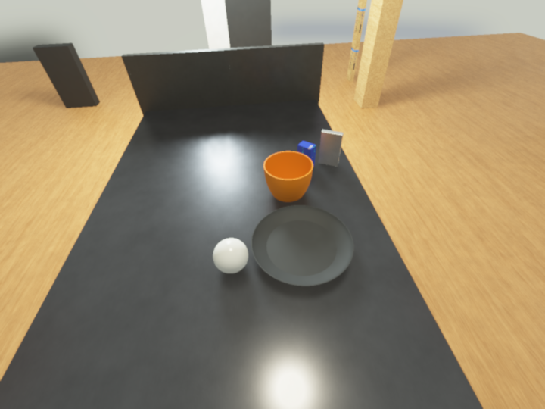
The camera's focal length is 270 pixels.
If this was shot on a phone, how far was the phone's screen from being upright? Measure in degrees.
43 degrees
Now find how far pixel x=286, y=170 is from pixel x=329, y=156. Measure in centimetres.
10.9cm
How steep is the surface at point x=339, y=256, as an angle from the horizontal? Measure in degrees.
25 degrees
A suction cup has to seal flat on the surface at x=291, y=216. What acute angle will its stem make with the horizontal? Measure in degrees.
64 degrees
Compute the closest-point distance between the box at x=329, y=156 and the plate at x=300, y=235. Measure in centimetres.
16.3cm
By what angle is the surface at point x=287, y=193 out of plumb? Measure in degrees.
12 degrees
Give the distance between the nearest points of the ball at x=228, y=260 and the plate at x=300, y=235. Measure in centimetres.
0.8cm
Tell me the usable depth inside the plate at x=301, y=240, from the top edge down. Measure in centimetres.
1.4cm
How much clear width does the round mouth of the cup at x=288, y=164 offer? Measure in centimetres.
8.9cm
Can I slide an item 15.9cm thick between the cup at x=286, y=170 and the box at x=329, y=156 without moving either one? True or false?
False
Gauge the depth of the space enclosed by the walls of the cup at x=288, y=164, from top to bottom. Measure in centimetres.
6.2cm
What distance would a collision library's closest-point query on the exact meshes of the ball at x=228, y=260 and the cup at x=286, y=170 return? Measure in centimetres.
13.0cm
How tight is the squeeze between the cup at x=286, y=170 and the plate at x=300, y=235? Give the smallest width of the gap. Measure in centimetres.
2.1cm
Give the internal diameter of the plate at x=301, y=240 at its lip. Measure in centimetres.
16.2cm
